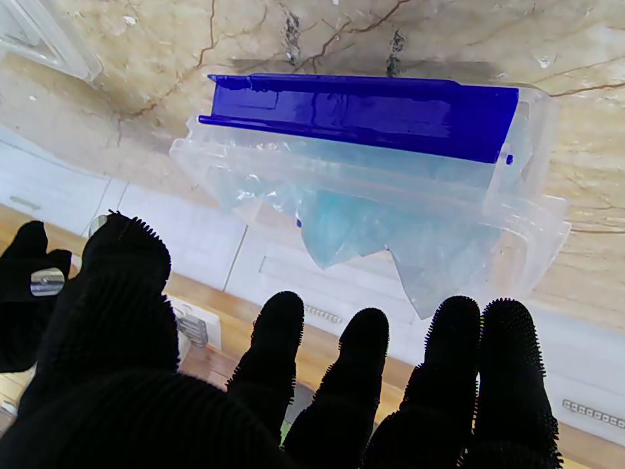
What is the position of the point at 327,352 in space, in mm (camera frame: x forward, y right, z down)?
(485, 20, 163)

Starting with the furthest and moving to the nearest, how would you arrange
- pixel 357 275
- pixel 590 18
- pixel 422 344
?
pixel 357 275 > pixel 422 344 > pixel 590 18

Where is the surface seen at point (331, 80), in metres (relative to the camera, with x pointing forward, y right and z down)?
(0.165, 0.009, -0.070)

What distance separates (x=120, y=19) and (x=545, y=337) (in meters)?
0.50

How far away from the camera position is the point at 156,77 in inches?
10.86

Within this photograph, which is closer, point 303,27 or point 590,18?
point 590,18

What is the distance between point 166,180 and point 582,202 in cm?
54.7

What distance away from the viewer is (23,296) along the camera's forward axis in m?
0.19

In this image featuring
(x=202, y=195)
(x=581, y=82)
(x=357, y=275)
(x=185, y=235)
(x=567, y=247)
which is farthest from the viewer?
(x=185, y=235)

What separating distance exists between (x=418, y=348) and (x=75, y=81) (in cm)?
48.1

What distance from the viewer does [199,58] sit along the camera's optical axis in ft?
0.76

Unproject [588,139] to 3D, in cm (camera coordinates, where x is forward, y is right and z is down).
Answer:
(16.3, 12.7, -4.4)

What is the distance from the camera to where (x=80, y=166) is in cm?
74.9

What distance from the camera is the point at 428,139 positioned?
0.14 meters

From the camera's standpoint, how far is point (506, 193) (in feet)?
0.42

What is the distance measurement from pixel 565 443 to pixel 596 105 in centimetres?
38.6

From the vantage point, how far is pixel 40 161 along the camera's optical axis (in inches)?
30.96

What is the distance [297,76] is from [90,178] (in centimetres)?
72.7

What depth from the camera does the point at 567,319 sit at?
401mm

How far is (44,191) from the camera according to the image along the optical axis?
2.511 ft

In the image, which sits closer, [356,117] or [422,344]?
[356,117]

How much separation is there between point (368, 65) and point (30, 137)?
2.591 feet

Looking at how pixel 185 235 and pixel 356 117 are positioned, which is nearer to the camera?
pixel 356 117
